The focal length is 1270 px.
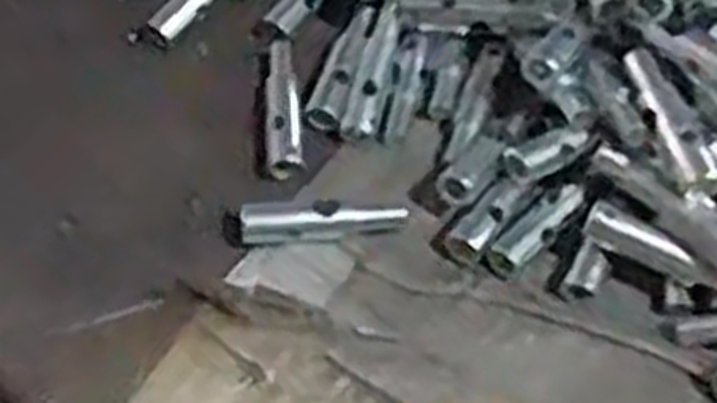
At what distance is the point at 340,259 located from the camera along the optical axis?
0.385 metres

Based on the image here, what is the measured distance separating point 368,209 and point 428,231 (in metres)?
0.020

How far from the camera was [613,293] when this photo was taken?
38.4cm

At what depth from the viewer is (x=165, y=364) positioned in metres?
0.360

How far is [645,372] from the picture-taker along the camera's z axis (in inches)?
14.54

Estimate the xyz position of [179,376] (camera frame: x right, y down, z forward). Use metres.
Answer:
(-0.051, 0.050, 0.358)

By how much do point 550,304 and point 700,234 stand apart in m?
0.047

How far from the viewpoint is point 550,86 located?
1.284ft

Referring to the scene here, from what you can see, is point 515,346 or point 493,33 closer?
point 515,346

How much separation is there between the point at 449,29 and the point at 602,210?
9.1 centimetres

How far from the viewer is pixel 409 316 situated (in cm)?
36.9

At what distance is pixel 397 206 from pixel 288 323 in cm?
5.2

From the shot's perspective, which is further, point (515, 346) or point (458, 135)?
point (458, 135)

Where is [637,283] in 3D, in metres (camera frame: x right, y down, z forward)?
(0.084, 0.025, 0.388)

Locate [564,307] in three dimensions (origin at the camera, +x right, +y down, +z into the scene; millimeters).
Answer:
(61, 31, 377)

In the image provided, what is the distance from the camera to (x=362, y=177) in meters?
0.398

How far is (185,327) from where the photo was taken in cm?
36.7

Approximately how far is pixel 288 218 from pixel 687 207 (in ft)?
0.380

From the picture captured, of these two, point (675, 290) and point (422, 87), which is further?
point (422, 87)

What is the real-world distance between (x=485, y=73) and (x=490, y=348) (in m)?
0.101

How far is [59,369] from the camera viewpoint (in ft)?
1.188
